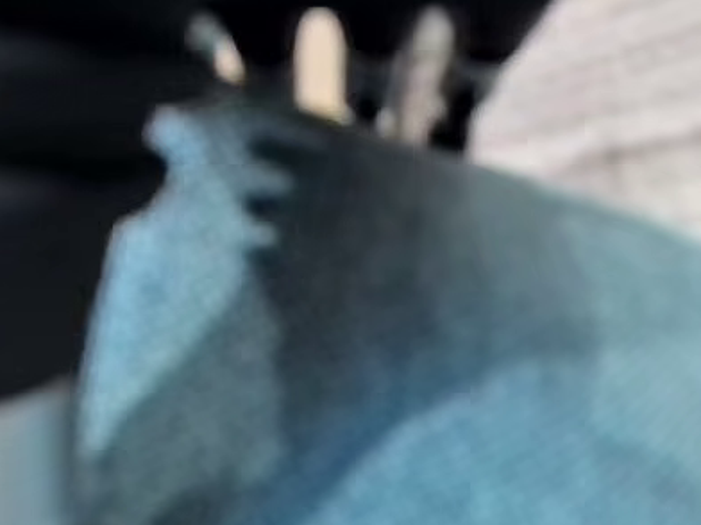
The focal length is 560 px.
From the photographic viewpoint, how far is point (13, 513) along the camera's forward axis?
0.064 m

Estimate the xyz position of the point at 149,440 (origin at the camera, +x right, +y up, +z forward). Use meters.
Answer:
(-0.031, -0.027, 0.084)

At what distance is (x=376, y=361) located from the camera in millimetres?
95

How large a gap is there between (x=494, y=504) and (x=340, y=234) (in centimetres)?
5.2

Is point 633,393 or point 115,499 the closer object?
point 115,499

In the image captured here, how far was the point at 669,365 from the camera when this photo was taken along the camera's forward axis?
111 millimetres

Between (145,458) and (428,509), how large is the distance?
4.5 centimetres

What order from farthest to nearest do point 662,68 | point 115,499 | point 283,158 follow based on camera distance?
point 662,68 > point 283,158 > point 115,499

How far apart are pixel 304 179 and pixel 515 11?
0.050m

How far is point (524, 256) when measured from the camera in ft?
0.363

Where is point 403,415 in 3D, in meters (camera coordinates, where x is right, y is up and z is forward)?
(0.009, -0.026, 0.095)

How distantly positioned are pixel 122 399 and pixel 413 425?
0.047 m

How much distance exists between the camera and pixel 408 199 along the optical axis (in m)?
0.107

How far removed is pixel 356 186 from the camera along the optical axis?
0.105m

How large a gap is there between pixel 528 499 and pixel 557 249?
48mm

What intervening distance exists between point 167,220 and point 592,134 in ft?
1.295

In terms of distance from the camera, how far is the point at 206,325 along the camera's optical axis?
91mm

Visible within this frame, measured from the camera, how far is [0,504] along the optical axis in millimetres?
63

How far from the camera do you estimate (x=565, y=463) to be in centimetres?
9.6

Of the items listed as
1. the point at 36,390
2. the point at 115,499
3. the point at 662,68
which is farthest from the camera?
the point at 662,68

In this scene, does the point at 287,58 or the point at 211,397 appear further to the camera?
the point at 287,58

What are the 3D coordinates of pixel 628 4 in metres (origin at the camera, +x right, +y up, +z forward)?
(0.205, 0.191, 0.433)
